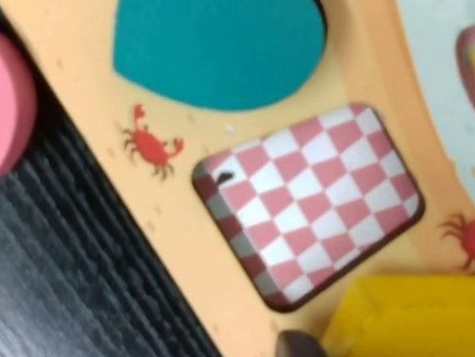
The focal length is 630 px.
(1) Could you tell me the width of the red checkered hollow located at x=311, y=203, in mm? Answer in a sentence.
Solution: The width across the red checkered hollow located at x=311, y=203 works out to 34 mm.
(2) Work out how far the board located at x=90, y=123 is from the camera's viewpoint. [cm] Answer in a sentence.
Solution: Relative to the camera, the board located at x=90, y=123 sits at a depth of 11.5 cm.
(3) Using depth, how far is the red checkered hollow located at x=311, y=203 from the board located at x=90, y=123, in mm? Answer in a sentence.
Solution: The distance of the red checkered hollow located at x=311, y=203 from the board located at x=90, y=123 is about 43 mm.
